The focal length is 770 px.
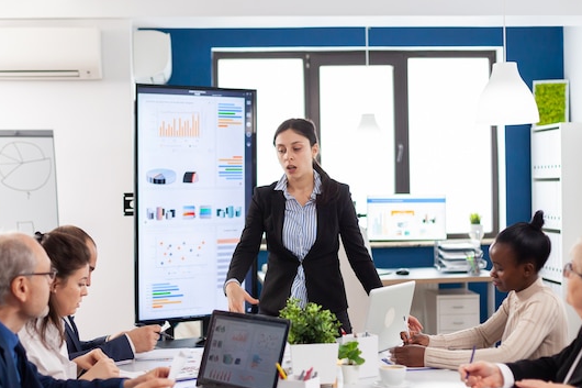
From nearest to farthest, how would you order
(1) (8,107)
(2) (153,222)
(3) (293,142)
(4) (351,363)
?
(4) (351,363), (3) (293,142), (2) (153,222), (1) (8,107)

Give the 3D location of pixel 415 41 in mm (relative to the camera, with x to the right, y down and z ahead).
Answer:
(1125, -1378, 7005)

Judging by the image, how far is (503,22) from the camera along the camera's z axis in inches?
195

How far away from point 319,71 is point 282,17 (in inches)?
87.5

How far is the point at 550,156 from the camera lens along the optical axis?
645 cm

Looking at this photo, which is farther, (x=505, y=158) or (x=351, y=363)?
(x=505, y=158)

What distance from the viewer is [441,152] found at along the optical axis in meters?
7.14

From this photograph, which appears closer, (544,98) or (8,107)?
(8,107)

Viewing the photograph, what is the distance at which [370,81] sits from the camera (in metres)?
7.04

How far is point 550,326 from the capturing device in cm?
247

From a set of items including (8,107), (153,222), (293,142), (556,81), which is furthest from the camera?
(556,81)

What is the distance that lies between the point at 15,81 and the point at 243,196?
5.45ft

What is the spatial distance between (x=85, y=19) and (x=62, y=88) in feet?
1.46

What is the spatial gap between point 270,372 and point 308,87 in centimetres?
511

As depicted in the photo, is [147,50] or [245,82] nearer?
[147,50]

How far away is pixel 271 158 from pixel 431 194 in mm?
1483

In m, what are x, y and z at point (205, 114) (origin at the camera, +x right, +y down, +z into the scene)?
(-0.44, -0.41, 3.99)

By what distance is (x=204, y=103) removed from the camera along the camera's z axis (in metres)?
3.98

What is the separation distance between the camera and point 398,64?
706 centimetres

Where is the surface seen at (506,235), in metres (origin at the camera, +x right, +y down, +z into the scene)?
(0.73, 0.14, 2.61)

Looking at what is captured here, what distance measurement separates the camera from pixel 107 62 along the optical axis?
474 centimetres

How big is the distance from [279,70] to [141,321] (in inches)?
145

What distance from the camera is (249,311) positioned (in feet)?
13.1
